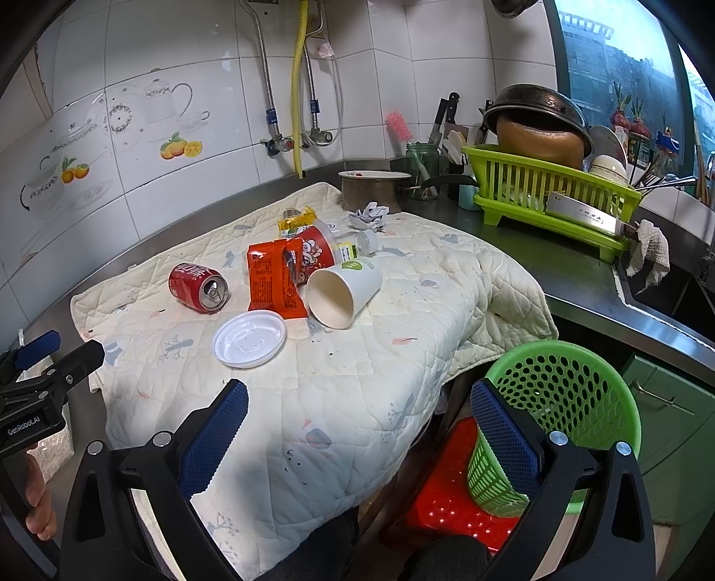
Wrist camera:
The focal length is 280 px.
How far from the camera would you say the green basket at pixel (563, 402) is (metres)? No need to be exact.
0.37 meters or so.
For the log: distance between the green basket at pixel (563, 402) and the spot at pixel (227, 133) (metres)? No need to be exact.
Somewhere around 0.88 meters.
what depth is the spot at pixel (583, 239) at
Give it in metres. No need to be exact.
Approximately 0.42 meters.
